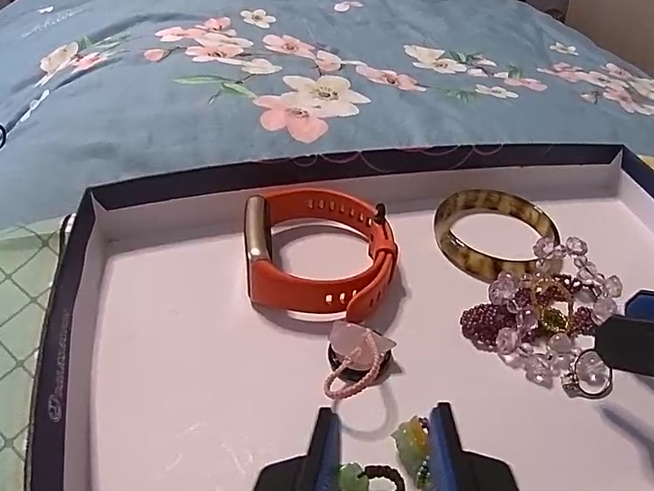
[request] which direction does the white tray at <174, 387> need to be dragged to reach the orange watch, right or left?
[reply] right
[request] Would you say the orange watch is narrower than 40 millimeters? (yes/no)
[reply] no
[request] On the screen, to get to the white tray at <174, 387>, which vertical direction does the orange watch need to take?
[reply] down
